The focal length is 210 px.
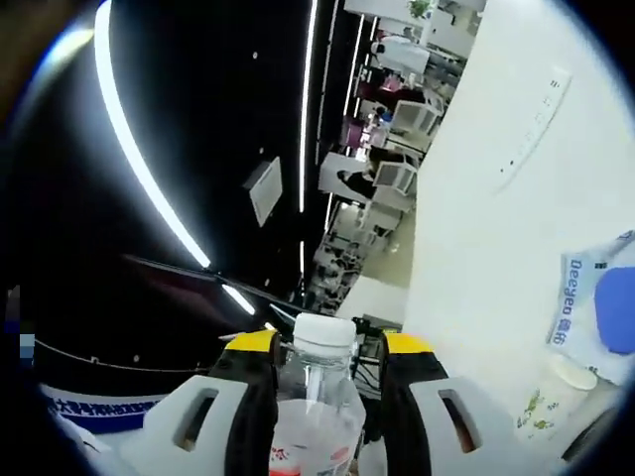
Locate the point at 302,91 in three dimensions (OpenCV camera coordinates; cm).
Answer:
(-48.0, -285.5, 321.7)

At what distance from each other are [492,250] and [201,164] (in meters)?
2.72

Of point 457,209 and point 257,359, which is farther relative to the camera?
point 457,209

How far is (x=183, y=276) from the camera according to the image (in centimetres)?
43.7

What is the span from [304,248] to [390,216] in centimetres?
223.7

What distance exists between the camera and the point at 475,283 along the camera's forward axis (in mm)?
318

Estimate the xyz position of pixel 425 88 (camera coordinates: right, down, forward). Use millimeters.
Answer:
(1201, -1888, 1858)

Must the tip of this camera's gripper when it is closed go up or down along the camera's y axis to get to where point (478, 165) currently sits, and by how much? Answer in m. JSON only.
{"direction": "up", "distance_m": 0.245}

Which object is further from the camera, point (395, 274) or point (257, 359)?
point (395, 274)

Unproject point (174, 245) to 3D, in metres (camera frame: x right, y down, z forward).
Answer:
(-1.939, 0.043, 2.142)

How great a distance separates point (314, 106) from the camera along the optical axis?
13.830 feet

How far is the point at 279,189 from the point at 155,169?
2.38m

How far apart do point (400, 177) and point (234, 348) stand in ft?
9.55

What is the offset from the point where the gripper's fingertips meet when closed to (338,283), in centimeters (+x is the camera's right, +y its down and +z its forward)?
(26.7, 94.4, 491.1)

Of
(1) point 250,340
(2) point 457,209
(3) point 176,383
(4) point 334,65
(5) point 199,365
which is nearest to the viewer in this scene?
(1) point 250,340

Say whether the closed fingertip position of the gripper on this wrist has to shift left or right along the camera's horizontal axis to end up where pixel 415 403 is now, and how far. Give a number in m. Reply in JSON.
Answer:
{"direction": "right", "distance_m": 0.018}

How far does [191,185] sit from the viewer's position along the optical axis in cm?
206.7

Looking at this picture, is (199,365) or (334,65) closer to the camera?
(199,365)

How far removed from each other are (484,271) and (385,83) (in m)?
3.05

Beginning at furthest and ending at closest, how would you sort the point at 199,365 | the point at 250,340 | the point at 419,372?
the point at 199,365 → the point at 250,340 → the point at 419,372

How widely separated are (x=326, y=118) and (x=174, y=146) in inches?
177.61

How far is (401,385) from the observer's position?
0.06 m

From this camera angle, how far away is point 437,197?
0.64 m

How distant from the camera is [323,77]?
3880mm

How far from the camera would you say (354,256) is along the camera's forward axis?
16.467 ft

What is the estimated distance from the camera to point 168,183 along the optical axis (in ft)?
5.64

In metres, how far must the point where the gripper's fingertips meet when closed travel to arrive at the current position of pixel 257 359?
0.07
